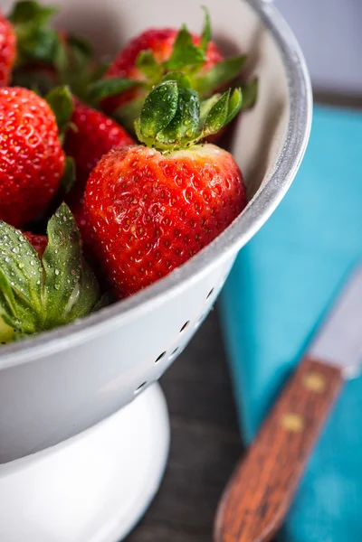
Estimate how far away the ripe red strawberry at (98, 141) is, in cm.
32.9
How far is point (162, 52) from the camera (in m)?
0.34
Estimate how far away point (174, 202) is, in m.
0.28
